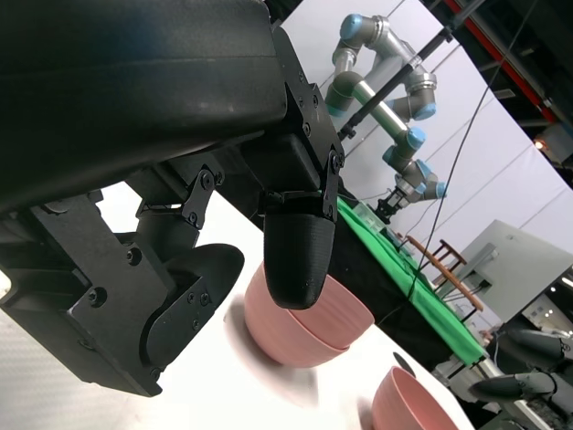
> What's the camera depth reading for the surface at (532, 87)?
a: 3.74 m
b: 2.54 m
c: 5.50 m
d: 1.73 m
a: 3.74 m
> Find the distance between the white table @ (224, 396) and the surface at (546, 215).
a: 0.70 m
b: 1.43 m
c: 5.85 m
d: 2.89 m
d: 2.89 m
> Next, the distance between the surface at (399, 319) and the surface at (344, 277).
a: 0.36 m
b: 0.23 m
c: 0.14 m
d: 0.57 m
b: 0.23 m
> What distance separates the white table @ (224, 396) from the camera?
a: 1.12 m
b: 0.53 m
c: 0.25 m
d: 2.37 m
c: 0.25 m
